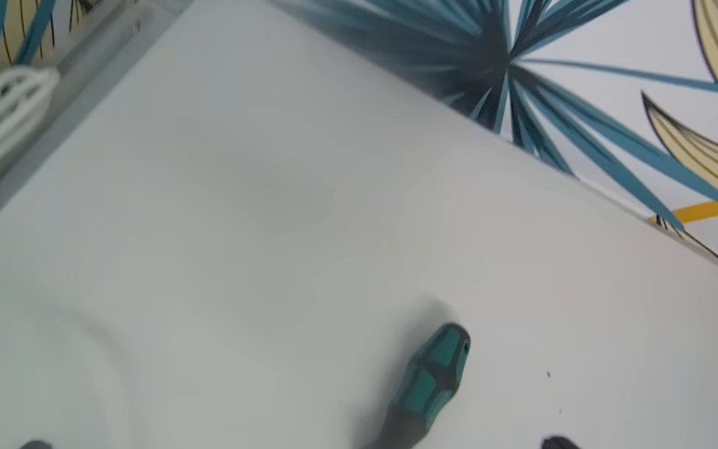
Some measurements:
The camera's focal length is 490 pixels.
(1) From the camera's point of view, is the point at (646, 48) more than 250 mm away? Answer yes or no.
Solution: yes
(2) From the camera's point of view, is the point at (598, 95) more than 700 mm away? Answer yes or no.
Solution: no
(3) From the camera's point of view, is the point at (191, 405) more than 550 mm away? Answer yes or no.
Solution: no
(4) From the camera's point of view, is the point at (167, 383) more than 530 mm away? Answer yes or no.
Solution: no
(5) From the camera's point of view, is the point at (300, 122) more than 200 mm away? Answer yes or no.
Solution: yes
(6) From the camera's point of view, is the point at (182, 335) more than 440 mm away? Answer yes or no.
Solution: no
